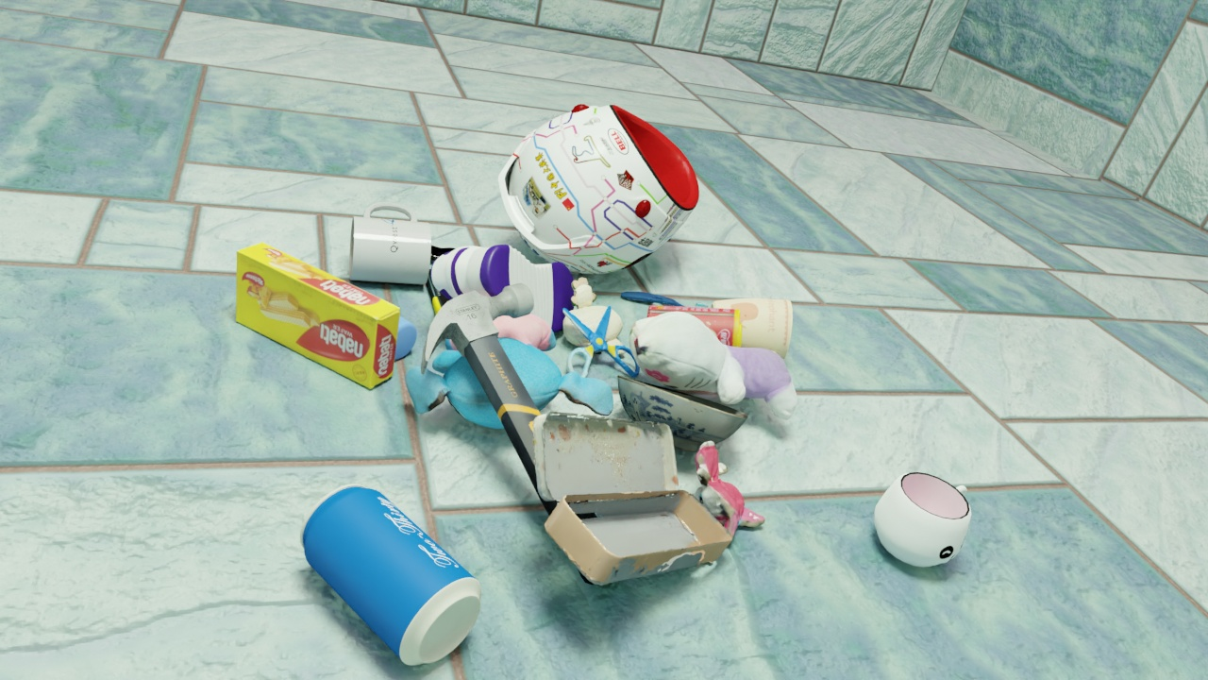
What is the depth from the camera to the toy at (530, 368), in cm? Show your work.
Edge pixels: (414, 407), (606, 383)
Physical size across the line of sight ≈ 21.4 cm
Apparent size = √((606 − 414)² + (407 − 383)²) = 193 px
Focal length ≈ 870 px
Depth = focal length × physical size / apparent size = 870 × 21.4 / 193 = 96.5 cm
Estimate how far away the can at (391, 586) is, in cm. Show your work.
Edge pixels: (320, 502), (461, 642)
Physical size across the line of sight ≈ 15.7 cm
Apparent size = √((461 − 320)² + (642 − 502)²) = 199 px
Depth = focal length × physical size / apparent size = 870 × 15.7 / 199 = 68.6 cm
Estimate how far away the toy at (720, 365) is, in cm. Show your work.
Edge pixels: (631, 340), (795, 388)
Physical size across the line of sight ≈ 20.1 cm
Apparent size = √((795 − 631)² + (388 − 340)²) = 171 px
Depth = focal length × physical size / apparent size = 870 × 20.1 / 171 = 102.3 cm
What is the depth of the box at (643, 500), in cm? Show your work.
Edge pixels: (544, 526), (725, 527)
Physical size across the line of sight ≈ 16.2 cm
Apparent size = √((725 − 544)² + (527 − 526)²) = 181 px
Depth = focal length × physical size / apparent size = 870 × 16.2 / 181 = 77.9 cm
